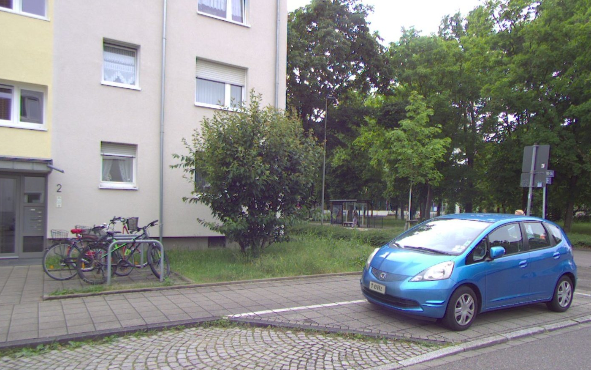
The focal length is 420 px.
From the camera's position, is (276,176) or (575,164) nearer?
(276,176)

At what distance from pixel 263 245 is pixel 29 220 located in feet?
20.3

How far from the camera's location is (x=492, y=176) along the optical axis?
2951cm

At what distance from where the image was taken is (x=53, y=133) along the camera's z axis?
1081 cm

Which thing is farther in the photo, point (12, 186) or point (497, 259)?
point (12, 186)

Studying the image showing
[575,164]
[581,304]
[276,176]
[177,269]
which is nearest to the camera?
[581,304]

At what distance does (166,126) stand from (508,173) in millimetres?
23413

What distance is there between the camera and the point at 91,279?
22.2 ft

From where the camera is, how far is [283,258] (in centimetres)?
912

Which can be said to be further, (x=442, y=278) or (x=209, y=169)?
(x=209, y=169)

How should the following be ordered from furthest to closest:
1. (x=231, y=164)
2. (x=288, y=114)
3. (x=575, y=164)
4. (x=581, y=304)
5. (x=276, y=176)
(x=575, y=164) → (x=288, y=114) → (x=276, y=176) → (x=231, y=164) → (x=581, y=304)

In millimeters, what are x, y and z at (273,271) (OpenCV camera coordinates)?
(-474, 1760, 8686)

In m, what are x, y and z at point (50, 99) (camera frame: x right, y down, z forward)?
(-6.36, -2.12, 10.81)

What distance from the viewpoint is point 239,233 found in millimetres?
10353

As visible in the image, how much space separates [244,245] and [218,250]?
1.41 meters

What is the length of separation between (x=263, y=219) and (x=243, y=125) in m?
2.16

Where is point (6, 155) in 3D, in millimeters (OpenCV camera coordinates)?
(-6569, -642, 9357)

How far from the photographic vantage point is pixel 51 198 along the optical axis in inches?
422

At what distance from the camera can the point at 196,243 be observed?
12890 mm

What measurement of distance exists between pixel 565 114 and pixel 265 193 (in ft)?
74.1

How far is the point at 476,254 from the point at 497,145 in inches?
995

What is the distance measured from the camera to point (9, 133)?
33.8 ft

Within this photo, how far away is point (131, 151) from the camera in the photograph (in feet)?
39.3
